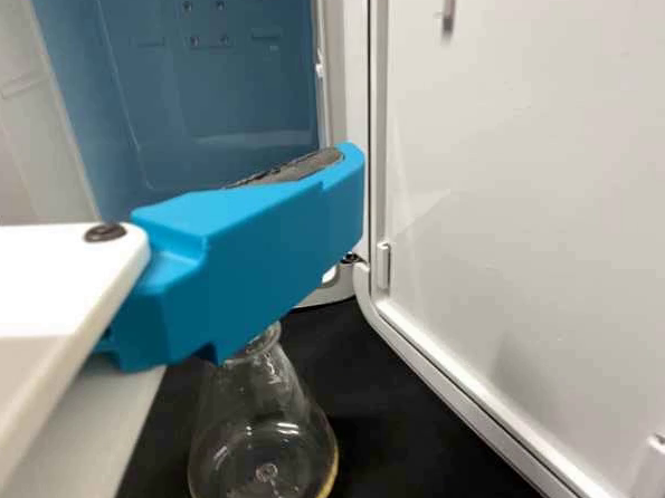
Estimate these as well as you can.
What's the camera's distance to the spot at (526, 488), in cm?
26.9 centimetres
